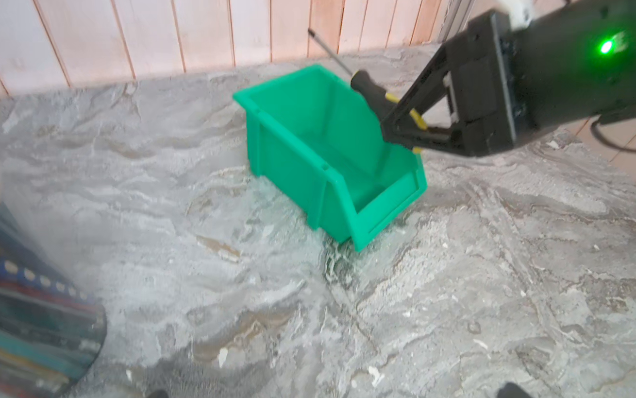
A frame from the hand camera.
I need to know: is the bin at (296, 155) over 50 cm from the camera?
No
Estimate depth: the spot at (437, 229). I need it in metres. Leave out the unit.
0.355
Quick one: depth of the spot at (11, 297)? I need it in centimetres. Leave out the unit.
16.9
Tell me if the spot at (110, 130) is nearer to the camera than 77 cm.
Yes
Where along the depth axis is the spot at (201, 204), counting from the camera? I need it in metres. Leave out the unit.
0.337
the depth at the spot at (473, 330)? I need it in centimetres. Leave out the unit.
28.2
